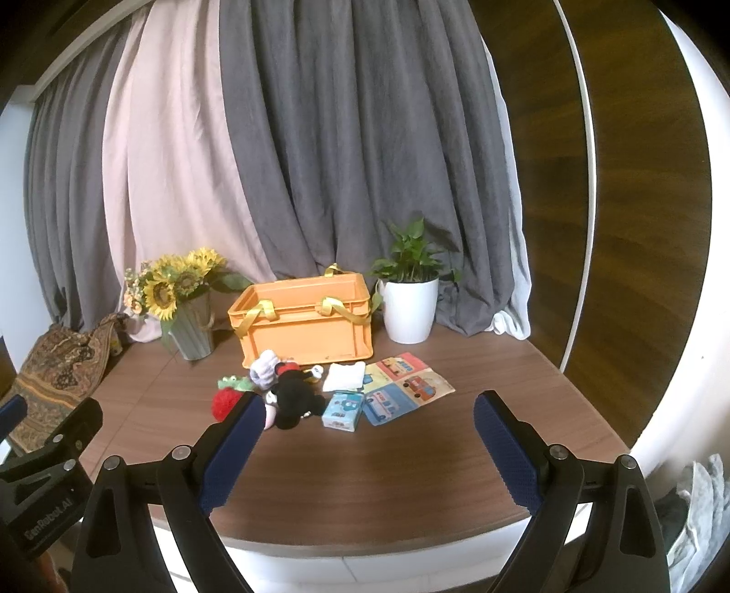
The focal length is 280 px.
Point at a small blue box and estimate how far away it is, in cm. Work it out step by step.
Position in the image: (343, 409)
Endpoints: (326, 407), (361, 413)
Apparent span = √((361 - 326)² + (413 - 407)²) = 36 px
True span ≈ 5.6 cm
Depth = focal length · true span / apparent span = 280 · 5.6 / 36 = 43.6 cm
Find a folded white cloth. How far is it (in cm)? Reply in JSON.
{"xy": [345, 377], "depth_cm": 53.3}
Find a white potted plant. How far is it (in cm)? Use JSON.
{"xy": [411, 299], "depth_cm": 58.9}
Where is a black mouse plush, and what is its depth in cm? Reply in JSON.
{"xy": [294, 398], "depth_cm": 44.0}
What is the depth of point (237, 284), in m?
0.67
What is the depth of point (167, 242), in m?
0.60
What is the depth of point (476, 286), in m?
0.62
